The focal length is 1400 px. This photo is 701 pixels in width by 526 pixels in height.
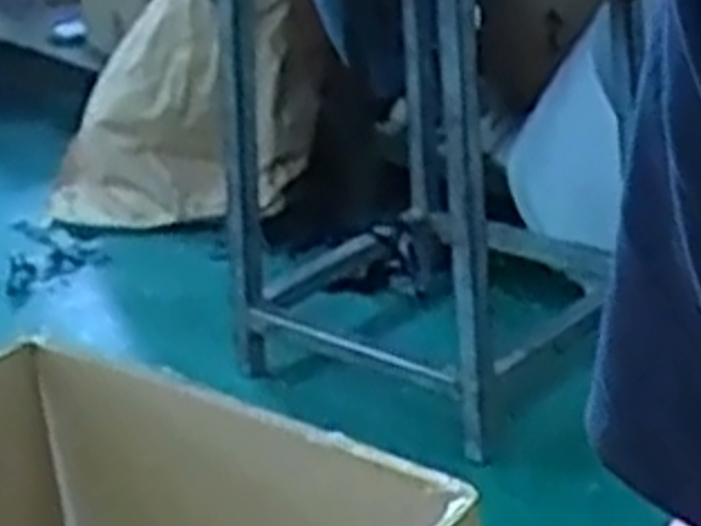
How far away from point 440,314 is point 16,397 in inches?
43.01

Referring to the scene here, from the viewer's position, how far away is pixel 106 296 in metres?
1.988

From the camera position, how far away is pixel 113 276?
6.649 feet

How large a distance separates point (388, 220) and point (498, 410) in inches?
17.65

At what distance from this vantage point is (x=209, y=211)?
2.132 m

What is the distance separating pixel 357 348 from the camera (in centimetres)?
171.2

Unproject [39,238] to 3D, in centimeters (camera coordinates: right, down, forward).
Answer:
(-45.4, -3.5, 210.1)

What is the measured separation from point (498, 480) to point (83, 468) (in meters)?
0.797

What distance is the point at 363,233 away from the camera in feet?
6.155

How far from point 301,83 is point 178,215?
0.993 feet

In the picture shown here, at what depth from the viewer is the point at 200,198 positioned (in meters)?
2.135

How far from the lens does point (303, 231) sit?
2.044 meters

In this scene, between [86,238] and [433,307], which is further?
[86,238]

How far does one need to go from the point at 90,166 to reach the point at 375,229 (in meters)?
0.490

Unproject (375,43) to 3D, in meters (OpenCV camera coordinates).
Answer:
(0.032, -0.277, 1.787)

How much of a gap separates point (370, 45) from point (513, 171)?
0.240 metres

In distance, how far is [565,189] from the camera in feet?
5.691

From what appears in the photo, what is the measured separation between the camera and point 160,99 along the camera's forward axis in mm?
2030

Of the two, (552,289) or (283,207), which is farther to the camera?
(283,207)

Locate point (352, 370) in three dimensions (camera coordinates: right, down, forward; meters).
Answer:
(0.003, 0.128, 1.669)

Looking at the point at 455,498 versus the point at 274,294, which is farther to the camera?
the point at 274,294

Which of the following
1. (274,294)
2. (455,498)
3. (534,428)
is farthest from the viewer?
(274,294)

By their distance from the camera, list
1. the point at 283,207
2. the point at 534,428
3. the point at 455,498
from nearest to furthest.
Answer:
the point at 455,498
the point at 534,428
the point at 283,207
